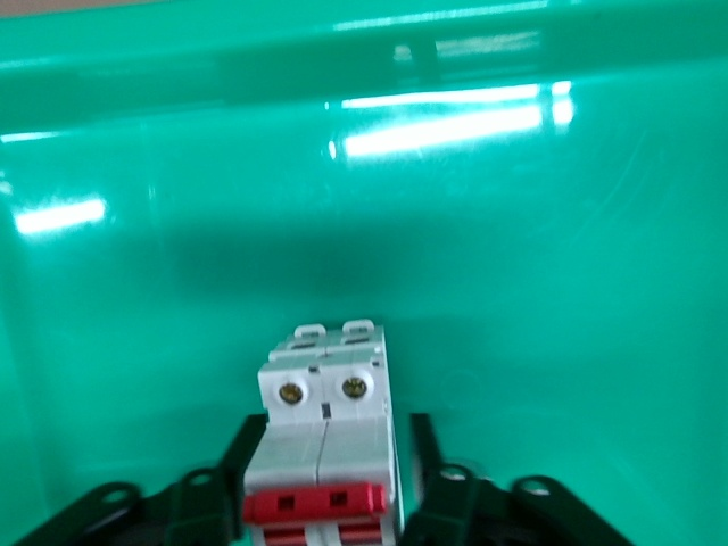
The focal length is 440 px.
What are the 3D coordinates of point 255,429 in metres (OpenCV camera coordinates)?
(-0.037, 0.051, 0.145)

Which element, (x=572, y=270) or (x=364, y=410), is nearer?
(x=364, y=410)

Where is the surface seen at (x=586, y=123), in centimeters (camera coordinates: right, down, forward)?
(7.5, -5.2, 14.9)

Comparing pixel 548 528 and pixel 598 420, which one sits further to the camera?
pixel 598 420

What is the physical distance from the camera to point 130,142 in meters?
0.154

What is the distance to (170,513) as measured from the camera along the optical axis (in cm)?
10.2

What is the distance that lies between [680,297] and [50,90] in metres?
0.224

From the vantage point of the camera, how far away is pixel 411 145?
0.499ft

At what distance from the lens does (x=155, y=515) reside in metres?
0.106

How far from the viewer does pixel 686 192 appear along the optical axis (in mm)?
152

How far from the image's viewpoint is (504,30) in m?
0.133

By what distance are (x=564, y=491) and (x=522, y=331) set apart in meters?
0.067

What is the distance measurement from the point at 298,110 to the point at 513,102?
73 mm

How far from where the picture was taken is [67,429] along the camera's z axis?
0.573 feet

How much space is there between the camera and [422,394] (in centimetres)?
16.8

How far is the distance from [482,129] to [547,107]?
2.3cm

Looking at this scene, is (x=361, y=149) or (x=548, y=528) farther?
(x=361, y=149)
